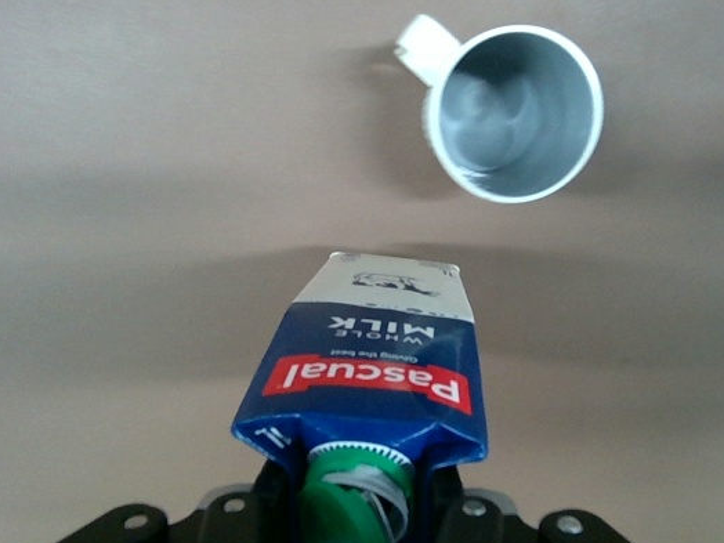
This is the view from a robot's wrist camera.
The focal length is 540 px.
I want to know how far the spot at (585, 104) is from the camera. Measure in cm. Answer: About 25.8 cm.
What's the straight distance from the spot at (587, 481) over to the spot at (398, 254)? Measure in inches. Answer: About 9.7 in, straight-line.
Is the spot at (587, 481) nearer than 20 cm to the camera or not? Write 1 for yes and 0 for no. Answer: 0
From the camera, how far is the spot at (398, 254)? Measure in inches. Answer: Around 14.7 in.
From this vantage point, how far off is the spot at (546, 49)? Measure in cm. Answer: 25.5 cm.
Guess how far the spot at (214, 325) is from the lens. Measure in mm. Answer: It's roughly 395 mm from the lens.
